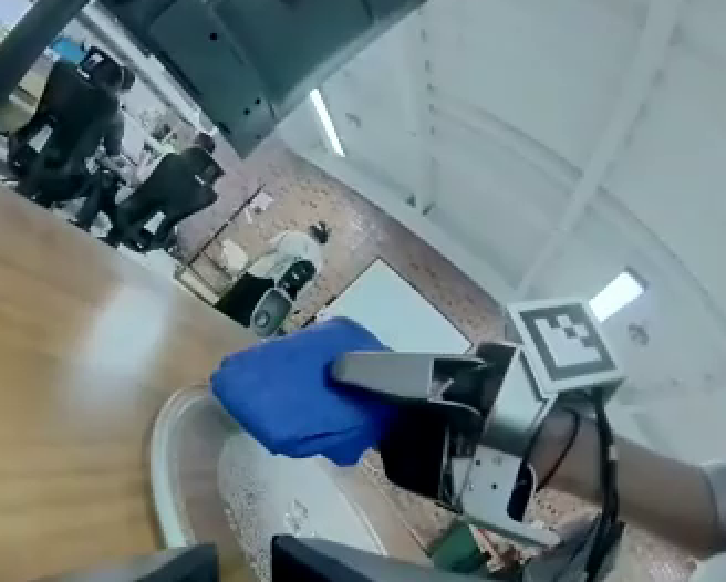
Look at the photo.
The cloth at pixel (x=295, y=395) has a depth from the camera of 212 mm.
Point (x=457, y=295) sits 3796 mm from the camera.
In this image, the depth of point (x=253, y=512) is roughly 150 mm.
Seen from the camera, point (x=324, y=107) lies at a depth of 3411 mm.
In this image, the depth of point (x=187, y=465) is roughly 134 mm.
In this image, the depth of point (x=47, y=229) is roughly 209 mm.
